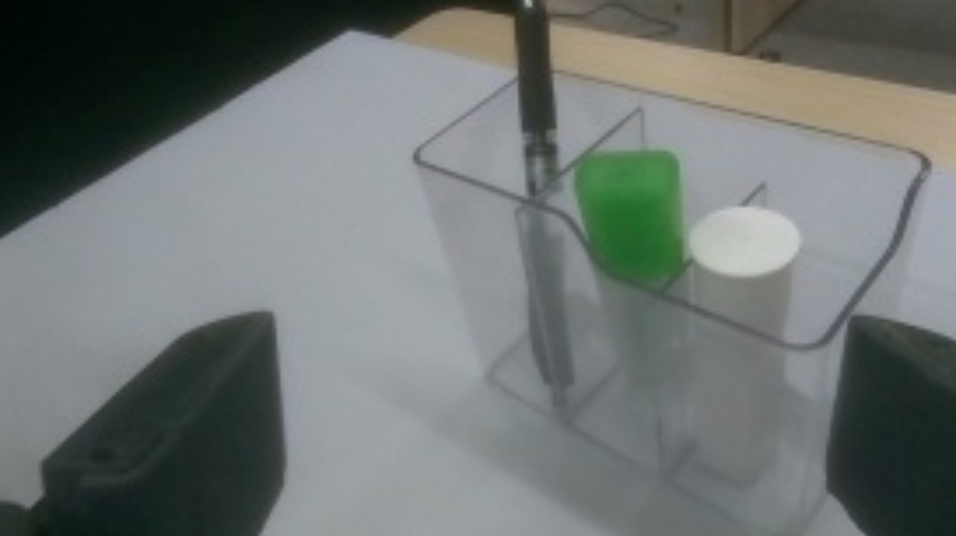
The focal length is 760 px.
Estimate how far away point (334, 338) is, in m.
0.330
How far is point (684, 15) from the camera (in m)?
1.965
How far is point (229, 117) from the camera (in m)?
0.514
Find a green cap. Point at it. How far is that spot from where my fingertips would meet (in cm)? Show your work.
Where the fingertips would meet: at (545, 363), depth ≈ 11.2 cm
Green cap: at (628, 183), depth ≈ 17.4 cm
Ahead = object depth - fingertip depth = 17.4 - 11.2 = 6.2 cm
Right of the fingertips ≈ 2.4 cm
Down from the fingertips ≈ -3.6 cm
Total distance = √(ahead² + right² + down²) = √(6.2² + 2.4² + (-3.6)²) = 7.6 cm
